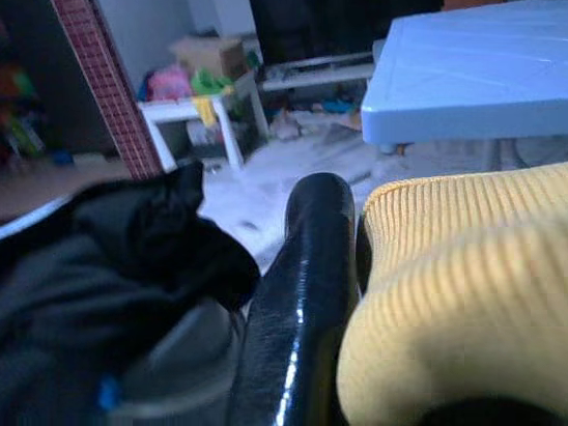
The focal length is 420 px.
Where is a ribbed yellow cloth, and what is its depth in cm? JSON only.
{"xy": [516, 281], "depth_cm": 5.8}
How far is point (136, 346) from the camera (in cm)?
41.5
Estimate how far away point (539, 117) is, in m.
0.447
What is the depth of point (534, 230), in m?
0.063
